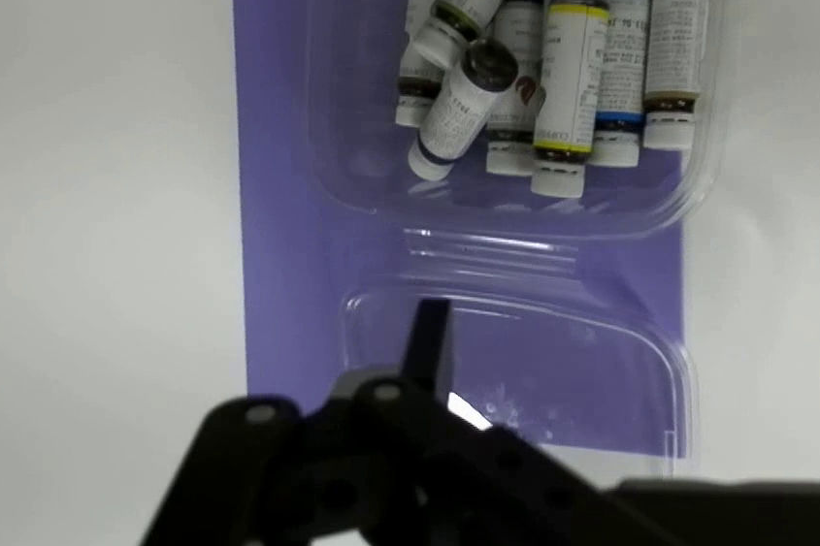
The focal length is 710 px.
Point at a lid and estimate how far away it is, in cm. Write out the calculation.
Pixel: (437, 40)
Endpoints: (420, 31), (460, 58)
Span in pixels = √((460 − 420)² + (58 − 31)²) = 48 px
Physical span ≈ 2.1 cm
Distance = focal length × physical span / span in pixels = 710 × 2.1 / 48 = 31.1 cm
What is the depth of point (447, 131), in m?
0.32
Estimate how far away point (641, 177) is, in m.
0.31
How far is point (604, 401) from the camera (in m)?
0.33
